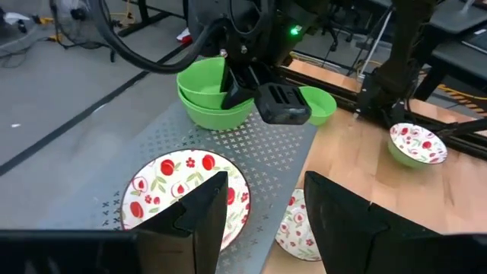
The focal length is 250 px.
Which way to the plain green mini bowl located at x=211, y=119 from the tool tip, left or right?
To grasp the plain green mini bowl located at x=211, y=119, the jaws have to slide left.
gripper pushed 43 cm where it points... still short of the plain green mini bowl located at x=211, y=119?
no
